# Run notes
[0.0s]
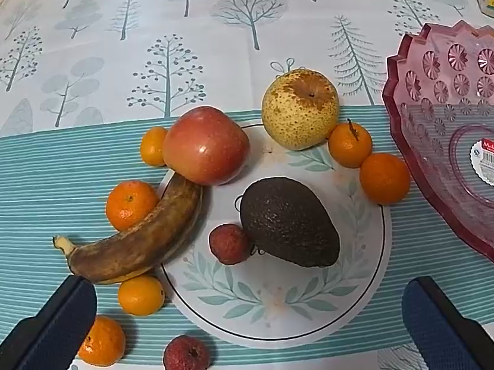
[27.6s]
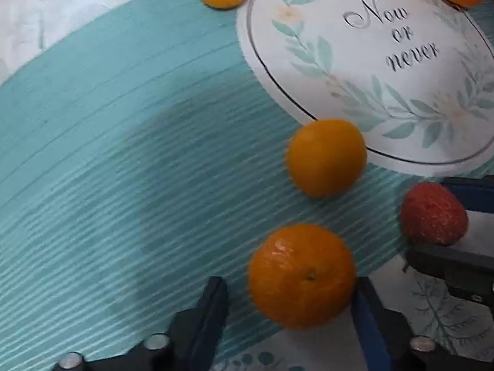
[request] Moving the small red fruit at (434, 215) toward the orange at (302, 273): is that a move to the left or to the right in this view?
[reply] left
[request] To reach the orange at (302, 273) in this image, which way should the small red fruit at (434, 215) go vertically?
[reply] down
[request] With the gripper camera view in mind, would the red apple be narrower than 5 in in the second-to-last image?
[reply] Yes
